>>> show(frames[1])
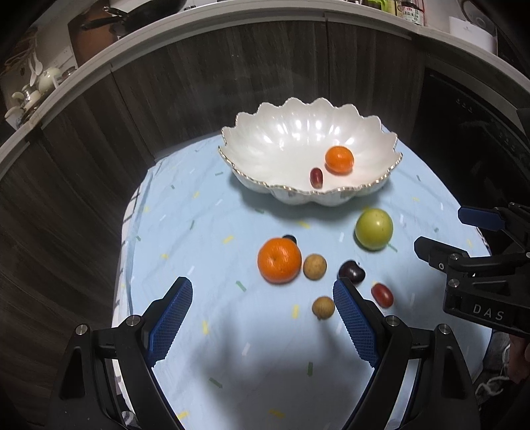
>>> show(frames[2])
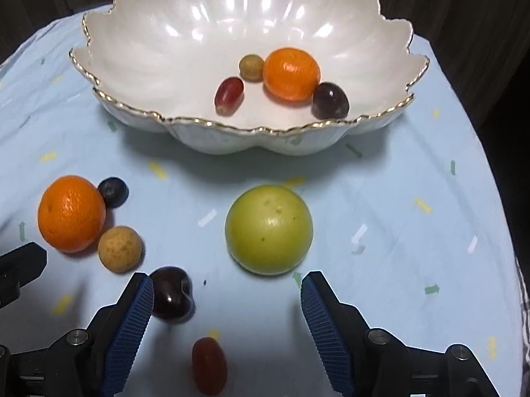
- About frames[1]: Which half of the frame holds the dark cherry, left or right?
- right
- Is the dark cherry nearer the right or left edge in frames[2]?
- left
